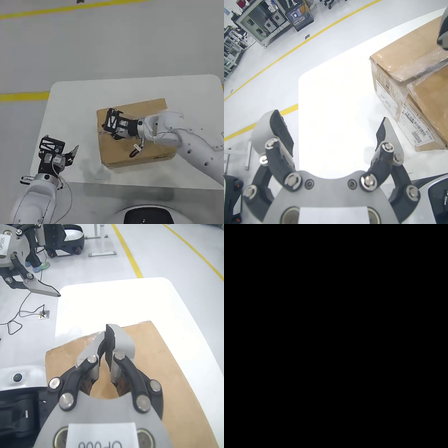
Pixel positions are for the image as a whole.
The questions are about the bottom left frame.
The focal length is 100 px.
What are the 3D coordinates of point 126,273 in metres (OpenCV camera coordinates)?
(0.207, -0.912, 1.459)

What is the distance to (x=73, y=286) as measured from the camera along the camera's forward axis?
0.499 m

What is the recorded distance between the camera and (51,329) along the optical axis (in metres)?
1.081

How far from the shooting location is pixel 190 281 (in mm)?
1449

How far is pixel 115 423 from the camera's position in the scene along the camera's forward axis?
0.165ft

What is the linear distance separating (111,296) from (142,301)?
0.482 feet

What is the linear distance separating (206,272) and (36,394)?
104.19 inches

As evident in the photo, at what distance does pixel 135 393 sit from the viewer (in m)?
0.062

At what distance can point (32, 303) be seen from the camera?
1210 mm

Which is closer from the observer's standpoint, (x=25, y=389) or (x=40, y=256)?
(x=25, y=389)

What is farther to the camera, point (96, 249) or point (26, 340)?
point (96, 249)

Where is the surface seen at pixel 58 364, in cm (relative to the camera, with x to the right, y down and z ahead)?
(-10.1, 5.3, 18.5)

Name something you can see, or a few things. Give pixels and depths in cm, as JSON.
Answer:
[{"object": "floor socket", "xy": [44, 316], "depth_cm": 114.0}]

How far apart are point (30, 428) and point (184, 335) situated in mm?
925

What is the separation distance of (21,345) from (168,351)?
130.0 cm

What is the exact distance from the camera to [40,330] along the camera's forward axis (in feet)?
3.496

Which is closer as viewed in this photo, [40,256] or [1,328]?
[1,328]

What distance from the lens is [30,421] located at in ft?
1.756
